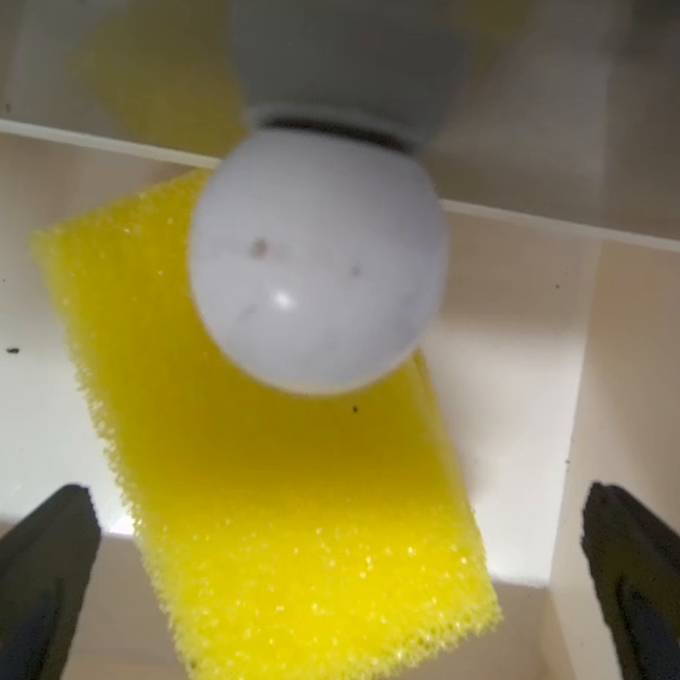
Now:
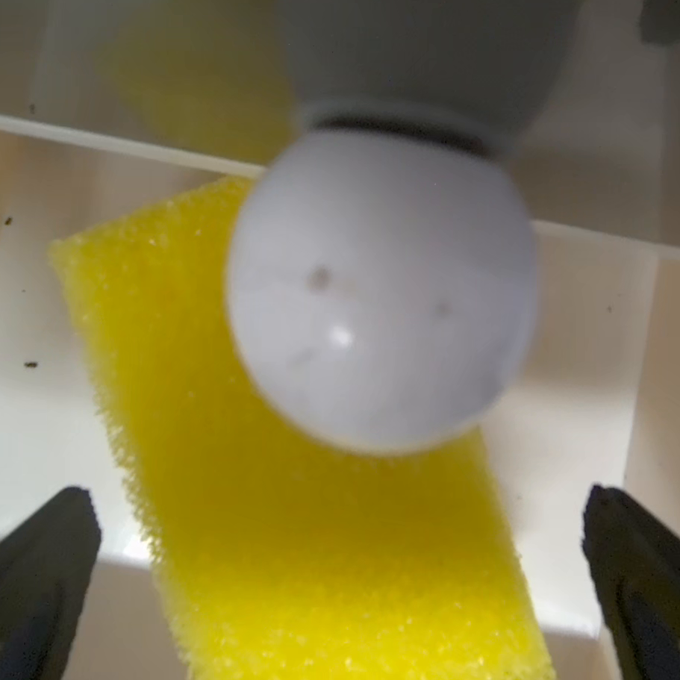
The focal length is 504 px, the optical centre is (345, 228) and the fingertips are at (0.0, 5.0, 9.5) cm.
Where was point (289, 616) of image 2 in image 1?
[261, 566]
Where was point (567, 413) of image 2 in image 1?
[520, 381]
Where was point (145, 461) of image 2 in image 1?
[125, 433]
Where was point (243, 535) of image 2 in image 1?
[217, 495]
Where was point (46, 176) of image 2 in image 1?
[25, 171]
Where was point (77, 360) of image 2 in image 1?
[58, 341]
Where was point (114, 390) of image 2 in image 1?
[94, 368]
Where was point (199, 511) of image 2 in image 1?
[177, 476]
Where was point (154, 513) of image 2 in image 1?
[135, 480]
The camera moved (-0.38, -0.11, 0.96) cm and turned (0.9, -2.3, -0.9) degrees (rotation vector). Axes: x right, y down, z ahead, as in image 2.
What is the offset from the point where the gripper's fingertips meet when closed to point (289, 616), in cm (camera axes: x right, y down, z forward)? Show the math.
In image 1: (261, 566)
Lens distortion: small
Corrected for the turn = (261, 566) rotated by (-0.9, 2.3, 0.9) degrees = (276, 574)
Disparity in y = 574 - 616 = -42 px
Pixels from centre = 574 - 228 = 346 px
Depth = (focal length × move down - pixels from centre × move ahead) / disparity = (504 × (-0.11) - 346 × 0.96) / (-42) = (-55.44 - 332.16) / (-42) = -387.6 / (-42) = 9.2 cm
Right of the camera ≈ -1.0 cm
Down from the camera ≈ 6.7 cm
Offset = (right, down, depth) - fingertips = (-1.0, 6.7, 9.2) - (0.0, 5.0, 9.5) = (-1.0, 1.7, -0.3) cm
Between the fingers? maybe
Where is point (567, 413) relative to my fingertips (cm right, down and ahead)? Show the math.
In image 1: (520, 381)
Lens distortion: small
Corrected for the turn = (520, 381) rotated by (-0.9, 2.3, 0.9) degrees = (541, 395)
Disparity in x = 541 - 567 = -26 px
Pixels from centre = 541 - 345 = 196 px
Depth = (focal length × move right - pixels from centre × move ahead) / disparity = (504 × (-0.38) - 196 × 0.96) / (-26) = (-191.52 - 188.16) / (-26) = -379.68 / (-26) = 14.6 cm
Right of the camera ≈ 6.5 cm
Down from the camera ≈ 5.0 cm
Offset = (right, down, depth) - fingertips = (6.5, 5.0, 14.6) - (0.0, 5.0, 9.5) = (6.5, 0.0, 5.1) cm
Between the fingers? no
